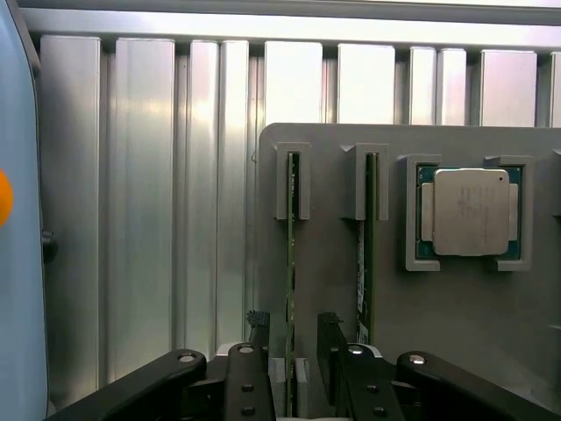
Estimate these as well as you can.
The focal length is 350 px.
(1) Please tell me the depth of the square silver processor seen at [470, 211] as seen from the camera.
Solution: 6.6 in
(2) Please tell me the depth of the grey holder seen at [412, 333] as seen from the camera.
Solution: 7.2 in
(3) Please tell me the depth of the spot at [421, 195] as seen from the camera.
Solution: 6.7 in
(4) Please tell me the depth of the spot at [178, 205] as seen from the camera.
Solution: 7.4 in
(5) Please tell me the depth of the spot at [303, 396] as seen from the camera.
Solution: 6.4 in
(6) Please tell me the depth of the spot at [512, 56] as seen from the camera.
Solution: 7.5 in
